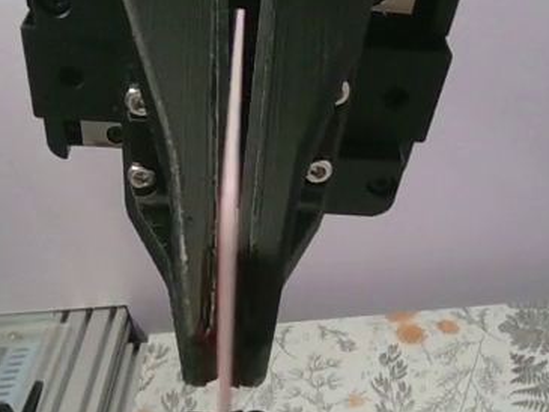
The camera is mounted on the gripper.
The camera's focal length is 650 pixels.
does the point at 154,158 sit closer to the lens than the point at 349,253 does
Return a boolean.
True
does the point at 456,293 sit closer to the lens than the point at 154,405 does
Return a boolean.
False
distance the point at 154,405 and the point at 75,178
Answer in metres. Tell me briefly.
Roughly 0.247 m in a straight line.
